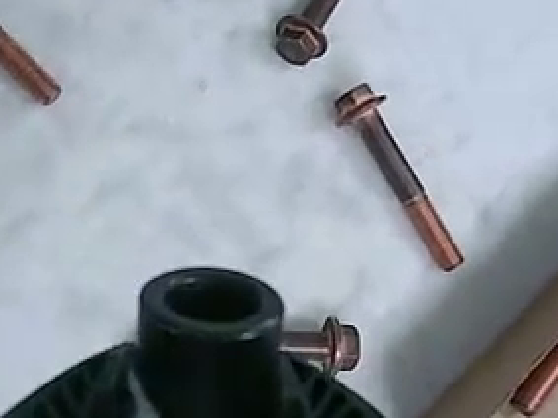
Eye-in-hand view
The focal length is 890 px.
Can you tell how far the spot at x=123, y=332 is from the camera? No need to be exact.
11in
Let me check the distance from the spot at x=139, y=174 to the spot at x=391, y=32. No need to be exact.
4in
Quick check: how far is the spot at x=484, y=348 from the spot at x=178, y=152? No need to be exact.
5in
